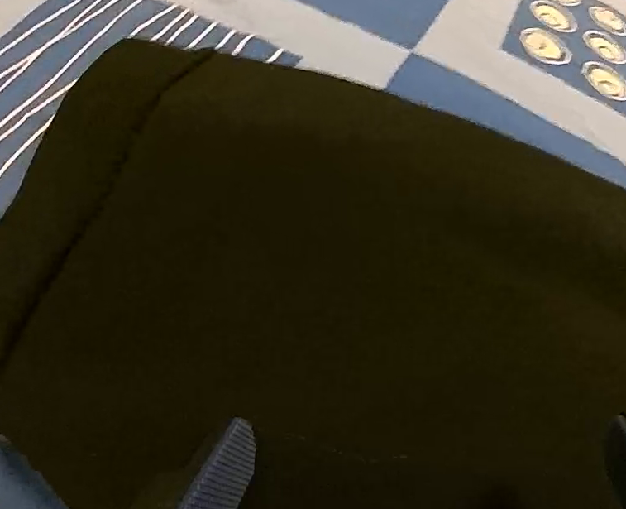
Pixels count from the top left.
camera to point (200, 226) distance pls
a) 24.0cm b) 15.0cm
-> b
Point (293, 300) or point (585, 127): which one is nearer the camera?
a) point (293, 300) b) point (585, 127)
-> a
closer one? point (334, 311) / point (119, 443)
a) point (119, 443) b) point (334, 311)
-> a
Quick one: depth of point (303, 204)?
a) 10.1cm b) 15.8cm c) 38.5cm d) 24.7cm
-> b
